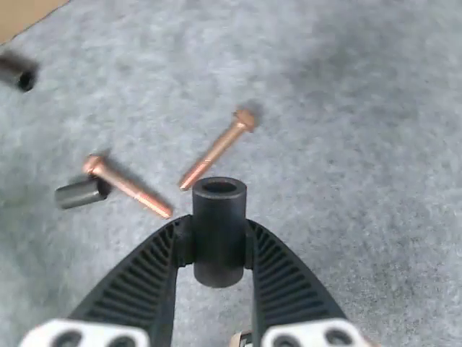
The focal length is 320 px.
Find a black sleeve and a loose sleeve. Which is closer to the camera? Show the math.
Black sleeve: pixel (219, 210), depth ~ 10.5 cm
Loose sleeve: pixel (81, 194), depth ~ 24.2 cm
Comparison: 10.5 < 24.2
Closer to the camera: black sleeve
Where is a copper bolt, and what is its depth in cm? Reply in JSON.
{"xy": [217, 147], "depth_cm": 23.8}
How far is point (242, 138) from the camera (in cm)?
24.1
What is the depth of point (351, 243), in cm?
24.0
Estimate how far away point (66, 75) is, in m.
0.251
